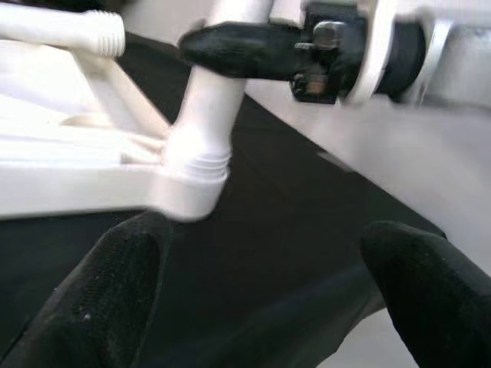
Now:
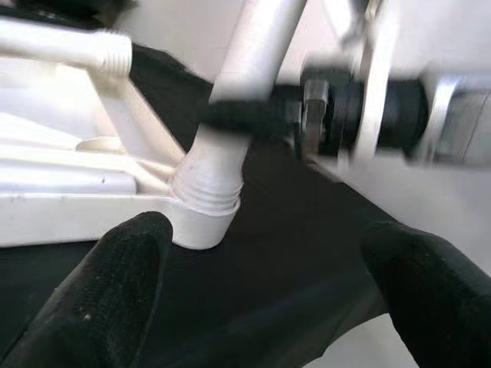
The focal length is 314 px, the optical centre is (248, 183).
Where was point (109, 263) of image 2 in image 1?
on the gripper
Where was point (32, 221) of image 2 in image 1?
[1, 202]
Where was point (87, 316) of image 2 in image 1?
on the gripper
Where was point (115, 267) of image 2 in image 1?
on the gripper
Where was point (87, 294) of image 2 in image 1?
on the gripper
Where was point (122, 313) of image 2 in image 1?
on the gripper
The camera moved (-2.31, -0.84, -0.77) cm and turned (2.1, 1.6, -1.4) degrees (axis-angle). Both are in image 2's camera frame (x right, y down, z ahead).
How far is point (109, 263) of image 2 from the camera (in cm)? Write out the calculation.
Same point in image 1: it moves with the camera, so can't triangulate
Depth ~ 6.8 cm
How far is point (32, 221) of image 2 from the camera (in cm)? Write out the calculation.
Same point in image 1: (1, 202)
Lens distortion: small
Corrected for the turn = (1, 202) rotated by (-2.1, -1.6, 1.4) degrees = (-15, 208)
Parallax in x = -15 - 32 = -47 px
Pixels from centre = -15 - 248 = -263 px
Depth = (focal length * move right - pixels from centre * move ahead) / parallax = (314 * (-2.31) - (-263) * (-0.77)) / (-47) = (-725.34 - 202.51) / (-47) = -927.85 / (-47) = 19.7 cm
